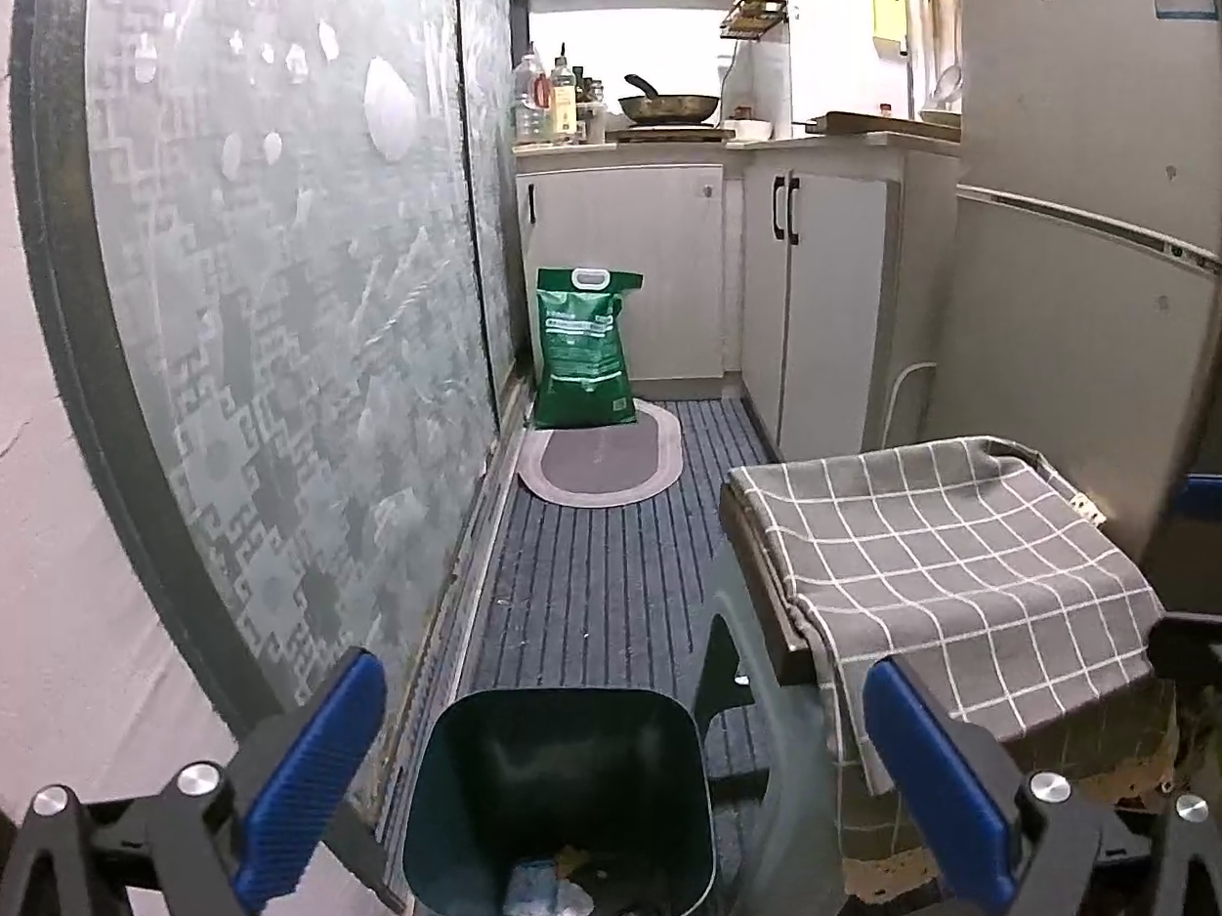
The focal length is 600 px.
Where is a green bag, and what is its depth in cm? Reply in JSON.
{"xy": [584, 388], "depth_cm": 152.6}
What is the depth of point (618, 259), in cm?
150.2
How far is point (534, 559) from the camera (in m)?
1.112
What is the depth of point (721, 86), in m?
1.637
